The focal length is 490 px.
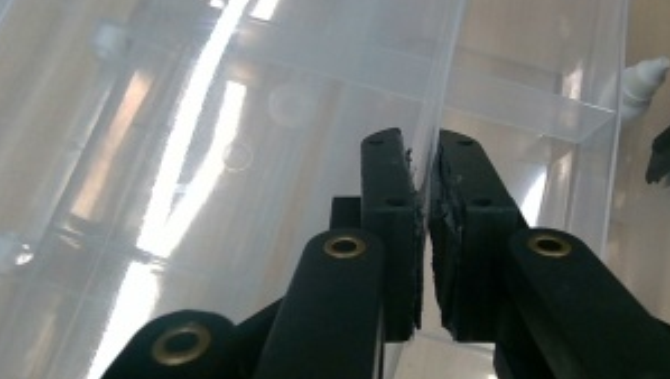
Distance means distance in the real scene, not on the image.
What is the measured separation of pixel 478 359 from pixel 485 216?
0.722 feet

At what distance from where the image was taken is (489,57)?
0.323m

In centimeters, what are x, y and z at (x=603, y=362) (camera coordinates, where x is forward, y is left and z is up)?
(5.3, -3.1, -2.0)

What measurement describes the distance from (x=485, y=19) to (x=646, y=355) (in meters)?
0.318

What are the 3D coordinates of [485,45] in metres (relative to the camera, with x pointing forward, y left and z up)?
(0.325, -0.104, 0.099)

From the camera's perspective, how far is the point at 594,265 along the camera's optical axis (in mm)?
71

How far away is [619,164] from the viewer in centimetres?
30.0

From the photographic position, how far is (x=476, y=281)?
87 mm

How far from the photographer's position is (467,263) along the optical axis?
0.086 meters

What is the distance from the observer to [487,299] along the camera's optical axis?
8.8 centimetres

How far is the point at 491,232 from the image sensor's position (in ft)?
0.276

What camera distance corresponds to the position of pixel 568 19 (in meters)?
0.328

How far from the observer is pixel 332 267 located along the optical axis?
0.075m

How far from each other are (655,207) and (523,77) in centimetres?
12.0

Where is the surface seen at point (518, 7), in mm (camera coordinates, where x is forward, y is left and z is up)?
(333, -131, 130)
